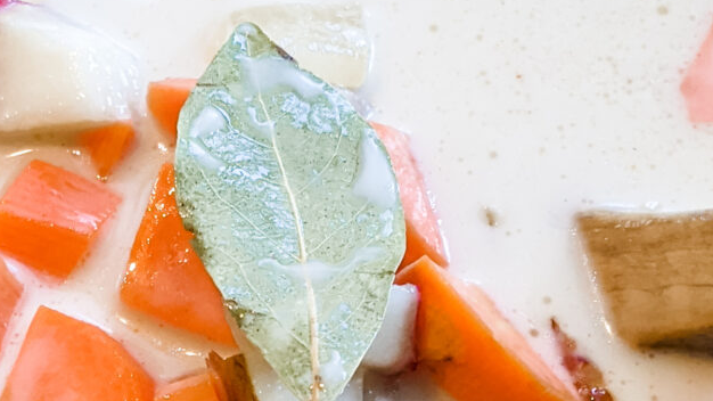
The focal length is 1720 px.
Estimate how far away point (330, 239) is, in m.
0.22
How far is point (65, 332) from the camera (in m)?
0.24
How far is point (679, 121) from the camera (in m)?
0.26
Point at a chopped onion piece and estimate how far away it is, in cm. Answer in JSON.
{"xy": [318, 39], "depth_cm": 26.4}
